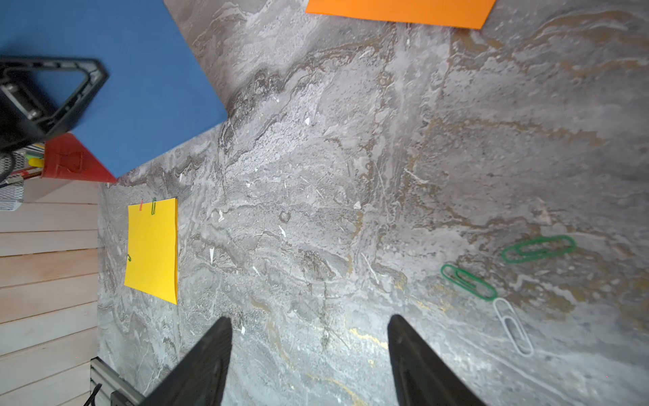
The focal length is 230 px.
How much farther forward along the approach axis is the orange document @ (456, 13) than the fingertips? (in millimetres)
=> Estimated 112 millimetres.
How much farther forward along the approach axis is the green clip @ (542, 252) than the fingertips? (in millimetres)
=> Estimated 31 millimetres.
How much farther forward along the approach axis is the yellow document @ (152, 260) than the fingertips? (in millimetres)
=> Estimated 248 millimetres.
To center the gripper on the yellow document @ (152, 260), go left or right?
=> Left, no doubt.
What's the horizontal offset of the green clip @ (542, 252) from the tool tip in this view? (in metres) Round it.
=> From here, 0.12 metres right.
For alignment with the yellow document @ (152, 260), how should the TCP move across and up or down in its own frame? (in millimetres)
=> The gripper should go 282 millimetres left and 177 millimetres down.
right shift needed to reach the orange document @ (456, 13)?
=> Yes.
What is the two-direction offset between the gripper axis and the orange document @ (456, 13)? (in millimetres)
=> Move 89 millimetres right and 122 millimetres up.
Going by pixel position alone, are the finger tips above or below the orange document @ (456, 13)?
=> In the frame, the finger tips are below the orange document @ (456, 13).
